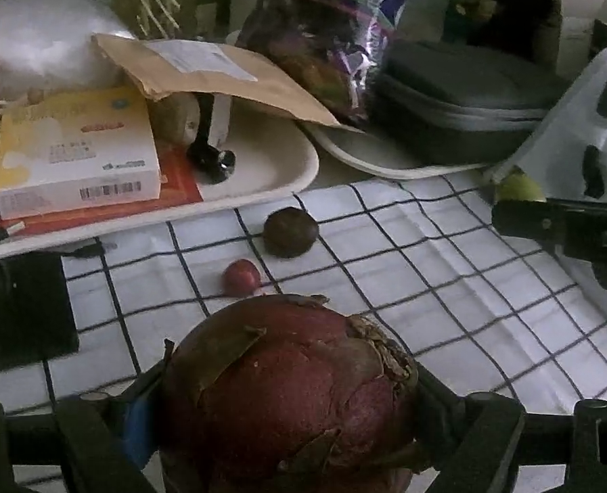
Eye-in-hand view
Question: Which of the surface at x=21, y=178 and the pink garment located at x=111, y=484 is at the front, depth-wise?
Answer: This image doesn't seem to have a pink garment in it.

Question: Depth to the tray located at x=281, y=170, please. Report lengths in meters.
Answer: About 0.371 m.

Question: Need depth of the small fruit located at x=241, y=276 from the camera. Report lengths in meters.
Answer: About 0.282 m.

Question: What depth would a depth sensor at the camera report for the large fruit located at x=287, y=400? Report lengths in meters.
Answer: About 0.108 m.

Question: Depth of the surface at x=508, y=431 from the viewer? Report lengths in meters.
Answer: About 0.084 m.

